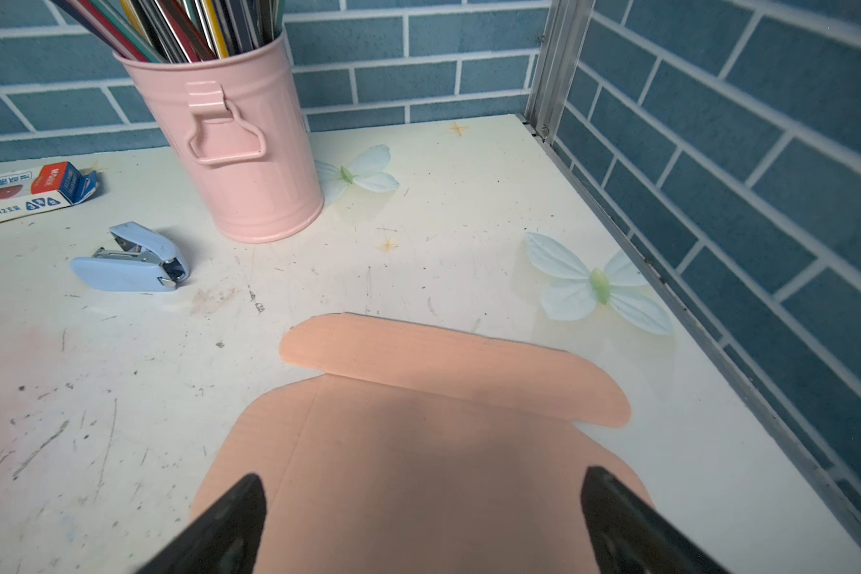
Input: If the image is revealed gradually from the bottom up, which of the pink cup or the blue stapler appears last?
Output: the pink cup
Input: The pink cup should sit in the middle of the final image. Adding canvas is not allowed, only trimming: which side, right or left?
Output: right
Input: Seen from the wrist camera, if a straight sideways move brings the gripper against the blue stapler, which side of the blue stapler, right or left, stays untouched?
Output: left
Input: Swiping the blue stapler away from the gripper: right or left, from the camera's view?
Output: left
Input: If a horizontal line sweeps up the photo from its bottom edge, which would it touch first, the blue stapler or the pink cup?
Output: the blue stapler
